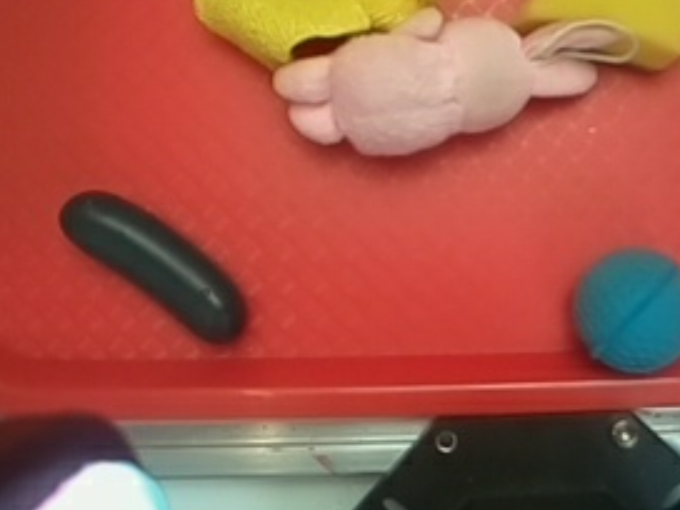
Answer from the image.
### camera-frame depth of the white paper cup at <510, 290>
I can't answer that: there isn't a white paper cup in the photo.

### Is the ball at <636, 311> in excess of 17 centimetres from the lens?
yes

